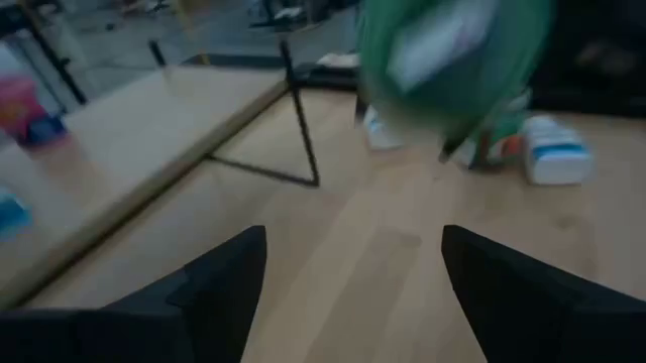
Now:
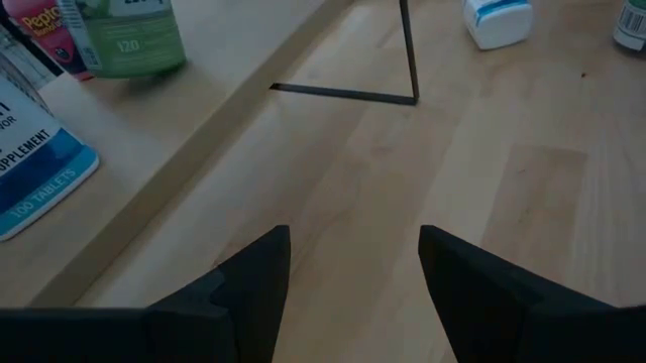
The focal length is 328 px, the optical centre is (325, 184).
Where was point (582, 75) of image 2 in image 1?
[434, 178]
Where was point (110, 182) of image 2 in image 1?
[38, 229]
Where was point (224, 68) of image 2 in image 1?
[145, 155]
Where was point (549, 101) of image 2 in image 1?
[409, 194]
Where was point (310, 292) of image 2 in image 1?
hidden
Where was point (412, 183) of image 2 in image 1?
[298, 249]
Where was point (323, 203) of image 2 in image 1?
hidden
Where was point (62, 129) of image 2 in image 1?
[9, 190]
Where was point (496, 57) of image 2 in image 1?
[382, 156]
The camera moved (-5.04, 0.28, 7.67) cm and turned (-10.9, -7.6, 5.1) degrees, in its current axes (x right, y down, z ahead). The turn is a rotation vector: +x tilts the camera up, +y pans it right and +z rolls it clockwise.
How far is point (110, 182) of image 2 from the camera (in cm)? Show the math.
Same point in image 1: (38, 229)
Lens distortion: small
Corrected for the turn = (38, 229) rotated by (10.9, 7.6, -5.1) degrees = (112, 186)
Shift in y = 186 - 182 = 4 px, too small to triangulate
Depth ≈ 13.3 cm
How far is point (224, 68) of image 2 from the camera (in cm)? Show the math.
Same point in image 1: (145, 155)
Lens distortion: small
Corrected for the turn = (145, 155) rotated by (10.9, 7.6, -5.1) degrees = (189, 108)
Shift in y = 108 - 68 = 40 px
Pixels from centre = 108 - 184 = -76 px
Depth = (focal length · move down - pixels from centre · move ahead) / shift = (328 · 0.28 - (-76) · 7.67) / 40 = (91.84 - (-582.92)) / 40 = 674.76 / 40 = 16.9 cm
